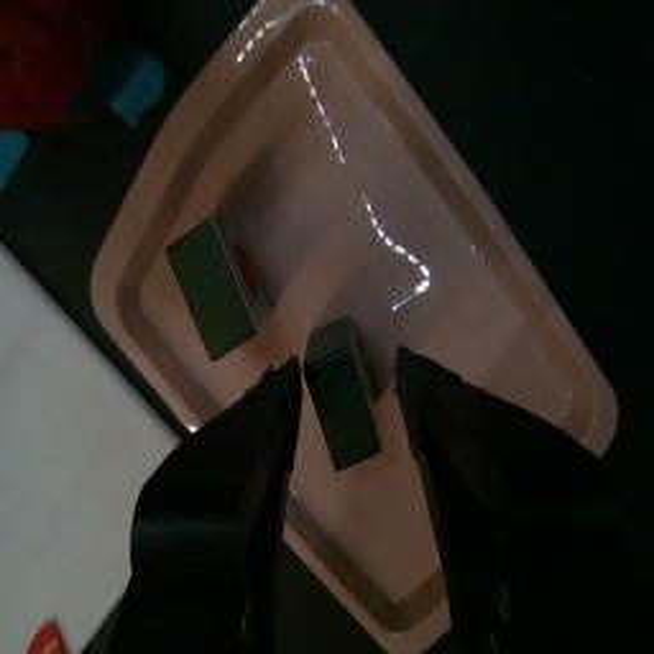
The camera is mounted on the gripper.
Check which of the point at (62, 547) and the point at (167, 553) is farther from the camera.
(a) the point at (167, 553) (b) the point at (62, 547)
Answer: (b)
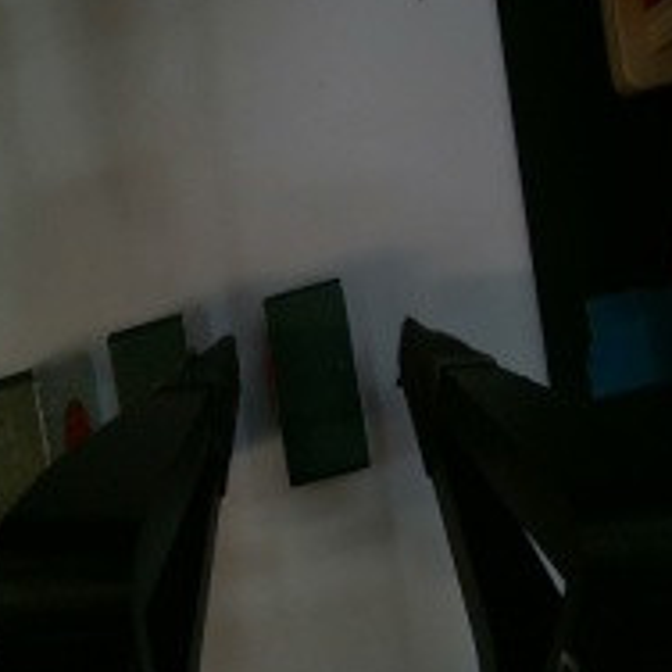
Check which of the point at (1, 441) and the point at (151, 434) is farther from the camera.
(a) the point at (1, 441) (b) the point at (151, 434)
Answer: (a)
